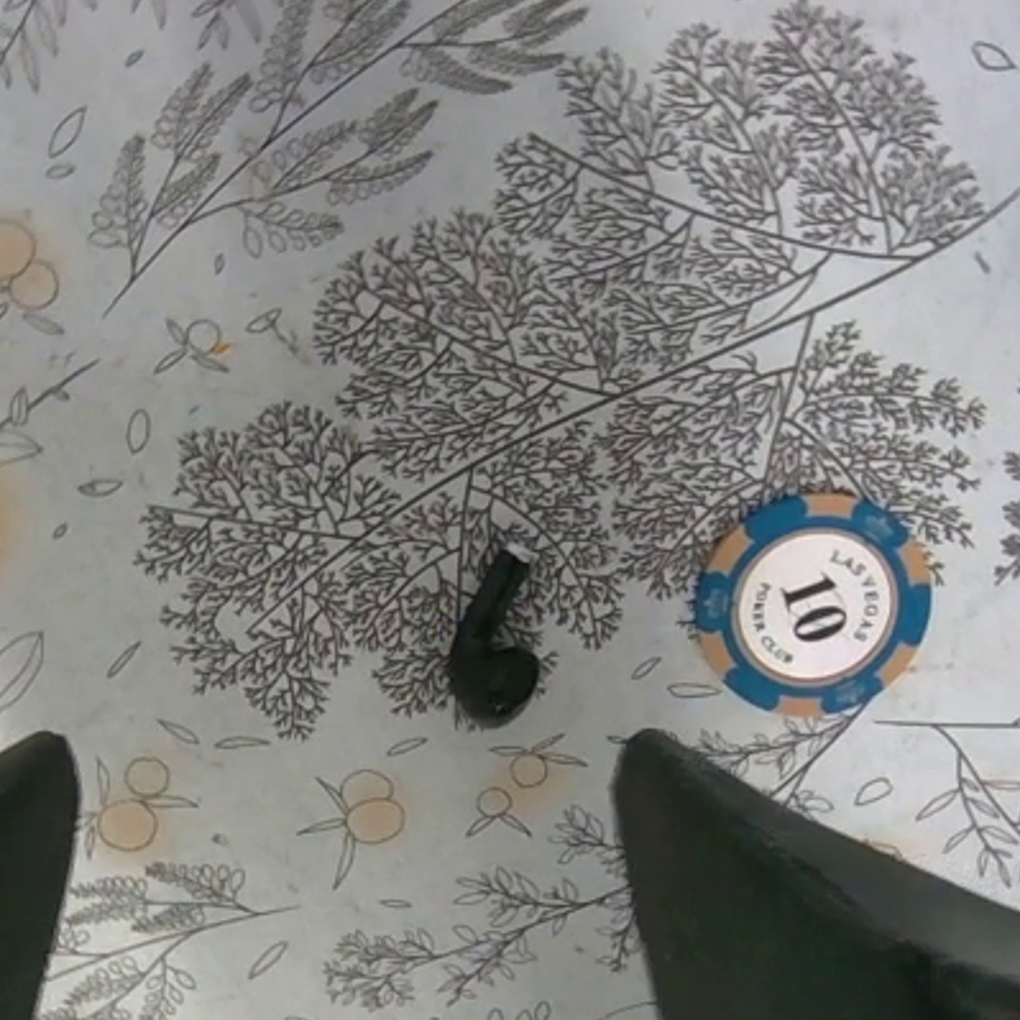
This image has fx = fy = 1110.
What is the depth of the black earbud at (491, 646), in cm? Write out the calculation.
Actual size: about 2.6 cm
Edges: (483, 581), (501, 723)
Apparent size = sqrt((501 - 483)^2 + (723 - 581)^2) = 143 px
Depth = focal length * actual size / apparent size = 1110 * 2.6 / 143 = 20.2 cm
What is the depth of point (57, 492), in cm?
19.8
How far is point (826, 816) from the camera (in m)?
0.204
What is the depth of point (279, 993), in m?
0.220
